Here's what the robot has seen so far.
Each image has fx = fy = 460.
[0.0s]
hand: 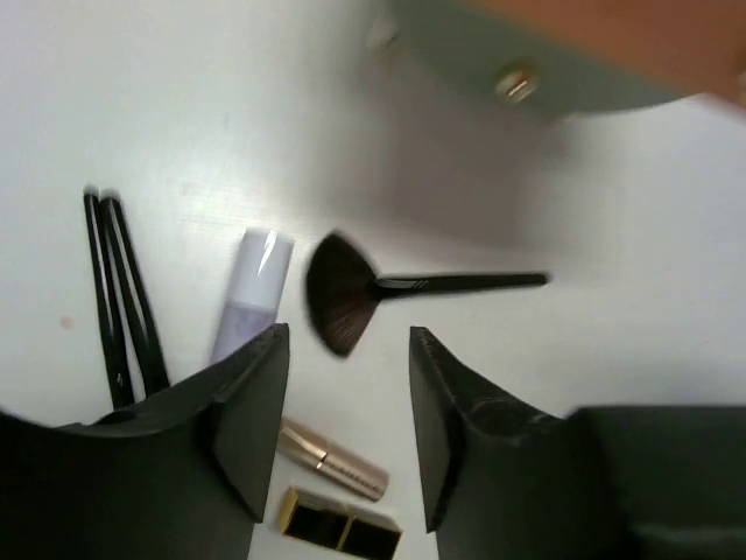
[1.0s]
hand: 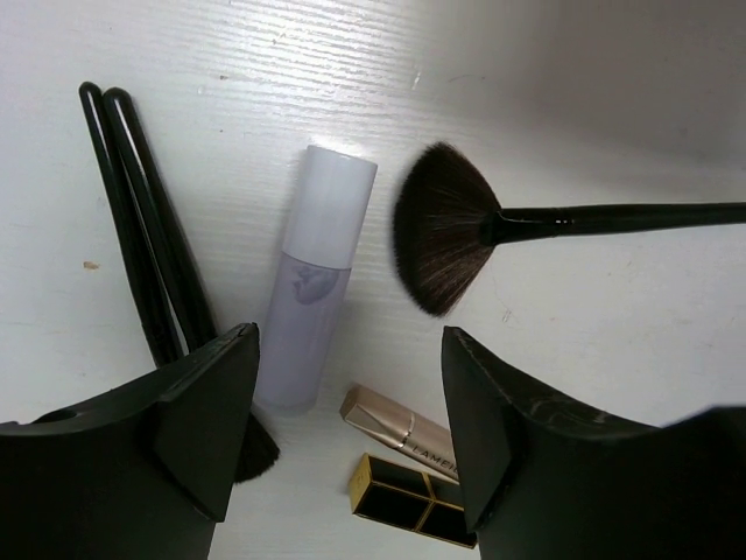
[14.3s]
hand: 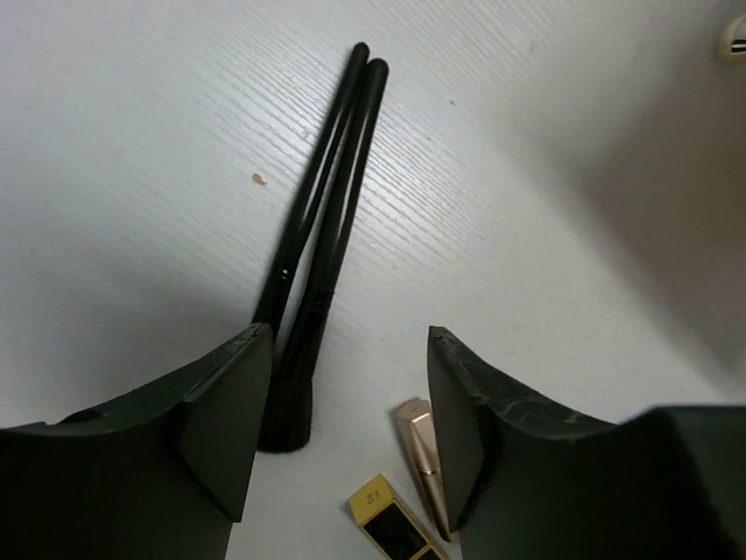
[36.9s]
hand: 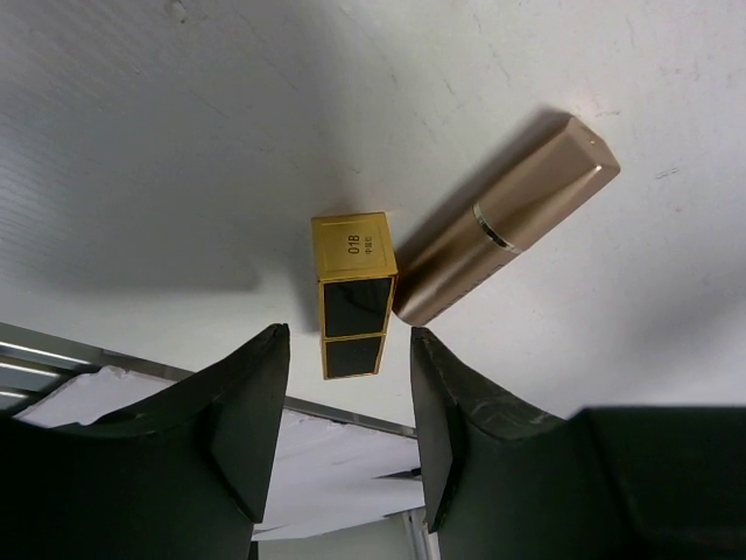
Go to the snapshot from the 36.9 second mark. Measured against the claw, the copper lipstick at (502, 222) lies right.
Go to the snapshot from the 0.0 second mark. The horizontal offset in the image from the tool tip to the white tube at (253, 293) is 2 inches to the left.
